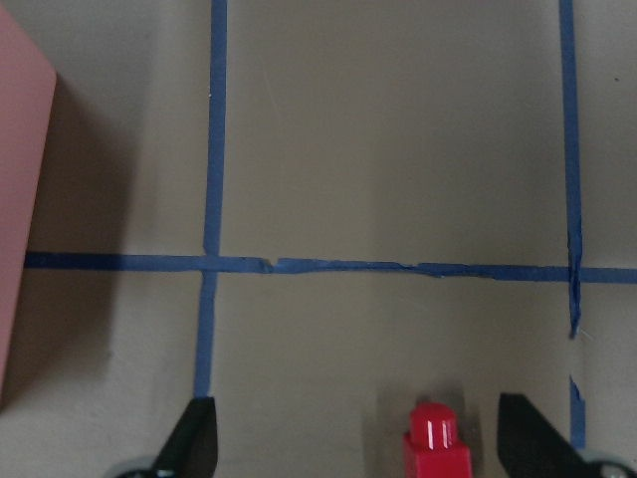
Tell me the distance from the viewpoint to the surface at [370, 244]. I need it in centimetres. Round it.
30 cm
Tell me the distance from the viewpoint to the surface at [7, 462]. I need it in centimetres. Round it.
27 cm
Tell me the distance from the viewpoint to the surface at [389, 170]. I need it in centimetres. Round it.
30 cm
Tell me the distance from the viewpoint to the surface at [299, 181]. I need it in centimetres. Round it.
30 cm
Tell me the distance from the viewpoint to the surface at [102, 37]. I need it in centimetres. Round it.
29 cm
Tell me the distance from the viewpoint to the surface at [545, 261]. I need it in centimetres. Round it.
30 cm
